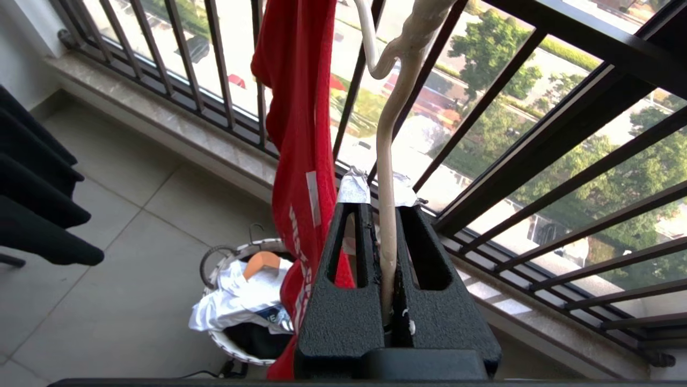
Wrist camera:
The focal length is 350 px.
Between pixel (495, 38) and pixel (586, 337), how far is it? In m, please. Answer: 0.882 meters
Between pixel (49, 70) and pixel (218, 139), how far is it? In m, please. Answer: 0.643 meters
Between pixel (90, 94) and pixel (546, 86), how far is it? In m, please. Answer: 1.348 meters
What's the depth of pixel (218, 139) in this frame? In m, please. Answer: 1.110 meters
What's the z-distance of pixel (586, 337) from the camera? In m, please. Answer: 0.953 meters
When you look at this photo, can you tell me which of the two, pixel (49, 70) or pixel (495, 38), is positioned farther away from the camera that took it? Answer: Pixel (49, 70)
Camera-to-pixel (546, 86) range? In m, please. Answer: 0.547 meters
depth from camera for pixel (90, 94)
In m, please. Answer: 1.184 meters
